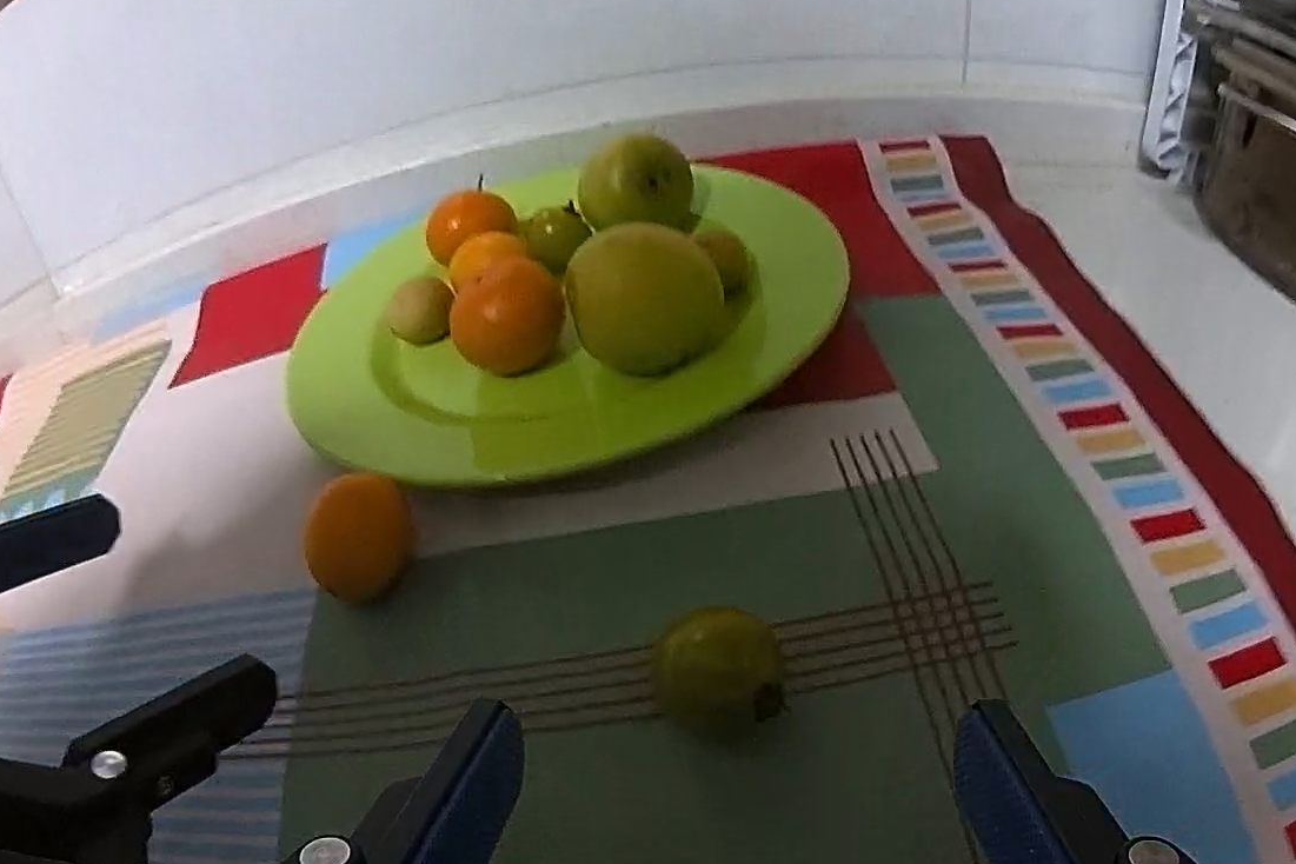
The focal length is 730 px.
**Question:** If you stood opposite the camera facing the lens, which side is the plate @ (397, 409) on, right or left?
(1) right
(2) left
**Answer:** (1)

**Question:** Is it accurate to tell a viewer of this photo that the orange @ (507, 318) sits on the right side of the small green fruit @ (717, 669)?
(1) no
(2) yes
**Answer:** (1)

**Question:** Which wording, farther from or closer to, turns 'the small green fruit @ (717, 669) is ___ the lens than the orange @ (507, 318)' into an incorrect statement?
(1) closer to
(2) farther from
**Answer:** (2)

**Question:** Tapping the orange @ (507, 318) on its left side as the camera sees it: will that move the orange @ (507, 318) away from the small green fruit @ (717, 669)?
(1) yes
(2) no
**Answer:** (2)

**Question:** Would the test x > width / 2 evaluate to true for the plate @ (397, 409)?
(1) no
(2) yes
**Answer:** (1)

